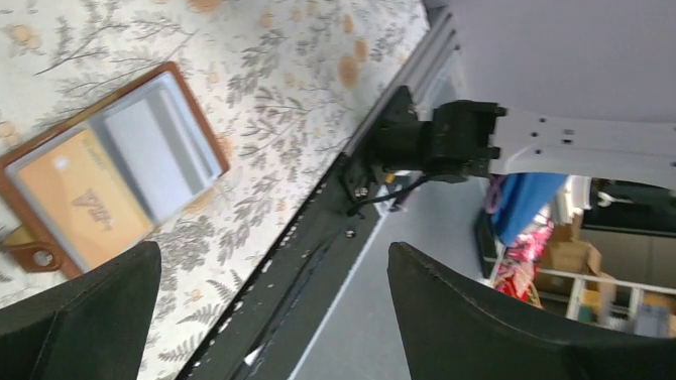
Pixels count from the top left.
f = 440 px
axial distance tip to the card holder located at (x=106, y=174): 12.0 centimetres
left or right from the fingertips to the card holder: Left
required lateral move for the tan card: Left
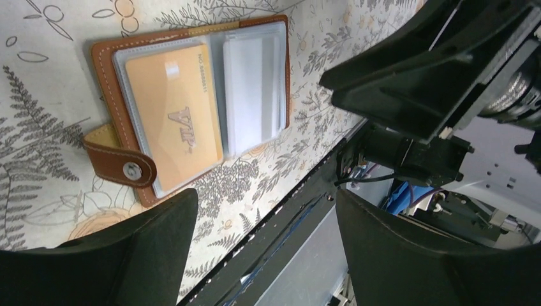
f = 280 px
axial distance tip to the tan card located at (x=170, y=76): 5.6 centimetres
left or right from the fingertips to the card holder located at (x=118, y=150): Left
required lateral move for the tan card: Left
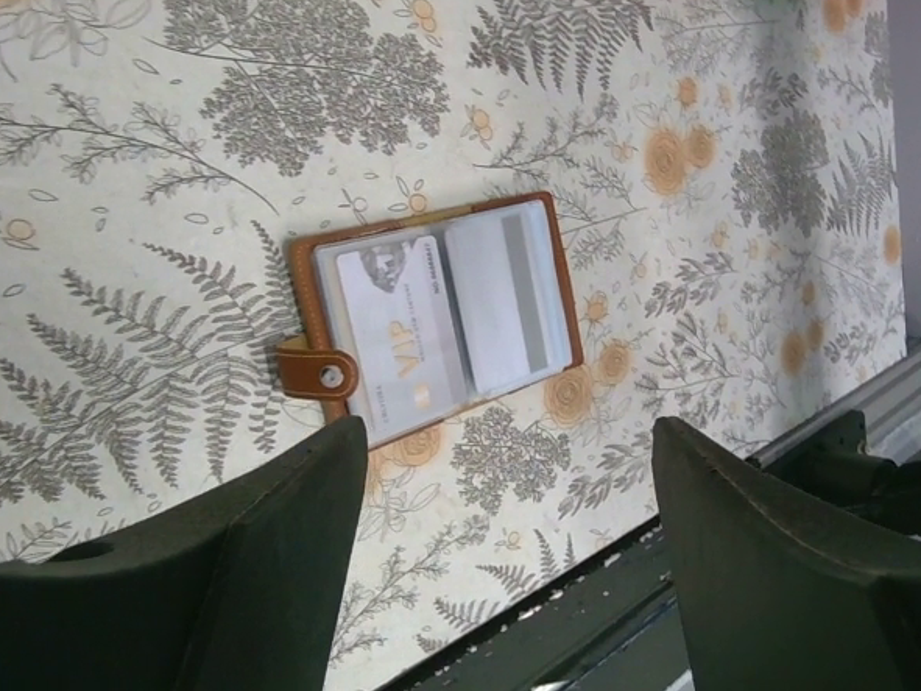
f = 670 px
axial distance tip to the brown cover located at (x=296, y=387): 8.2 centimetres
left or right from the fingertips to the brown cover: Left
